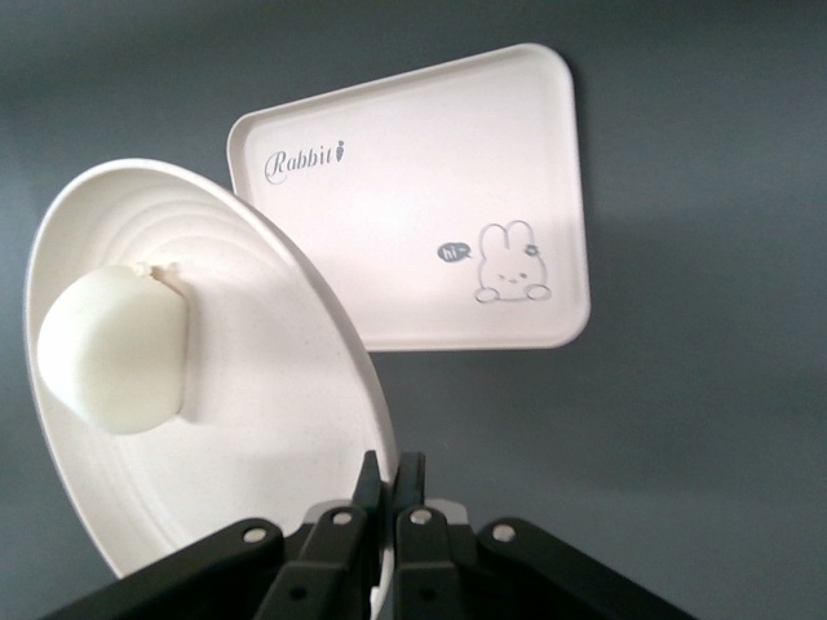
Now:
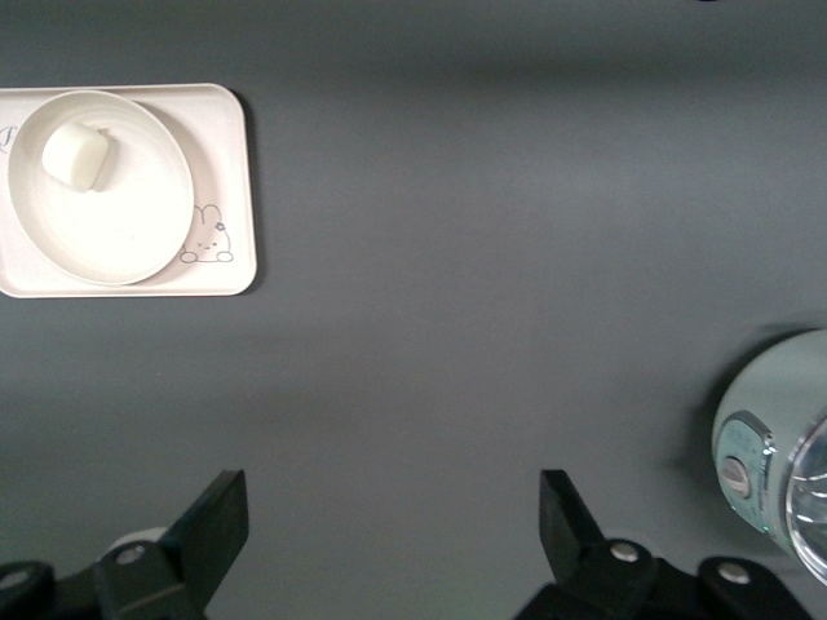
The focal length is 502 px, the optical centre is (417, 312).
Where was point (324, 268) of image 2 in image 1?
[699, 300]
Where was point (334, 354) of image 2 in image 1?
[710, 430]
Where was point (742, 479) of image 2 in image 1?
out of view
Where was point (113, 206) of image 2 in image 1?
[388, 235]
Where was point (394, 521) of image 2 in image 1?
out of view
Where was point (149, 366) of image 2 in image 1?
[436, 437]
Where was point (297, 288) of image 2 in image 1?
[651, 333]
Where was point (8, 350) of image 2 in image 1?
hidden
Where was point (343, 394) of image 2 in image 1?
[724, 490]
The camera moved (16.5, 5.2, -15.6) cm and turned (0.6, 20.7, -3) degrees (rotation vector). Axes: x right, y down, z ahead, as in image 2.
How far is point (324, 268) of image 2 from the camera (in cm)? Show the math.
Match in image 1: (699, 300)
Lens distortion: small
Without the rotation = (699, 300) rotated by (-0.6, -20.7, 3) degrees = (493, 315)
Disparity in x = 493 - 324 = 169 px
Pixels from centre = 493 - 417 = 76 px
Depth = (focal length * move right - pixels from centre * move ahead) / disparity = (502 * 16.5 - 76 * (-15.6)) / 169 = (8283 - (-1185.6)) / 169 = 9468.6 / 169 = 56.0 cm
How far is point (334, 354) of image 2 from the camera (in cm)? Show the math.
Match in image 1: (710, 430)
Lens distortion: small
Without the rotation = (710, 430) rotated by (-0.6, -20.7, 3) degrees = (496, 430)
Disparity in x = 496 - 334 = 162 px
Pixels from centre = 496 - 417 = 79 px
Depth = (focal length * move right - pixels from centre * move ahead) / disparity = (502 * 16.5 - 79 * (-15.6)) / 162 = (8283 - (-1232.4)) / 162 = 9515.4 / 162 = 58.7 cm
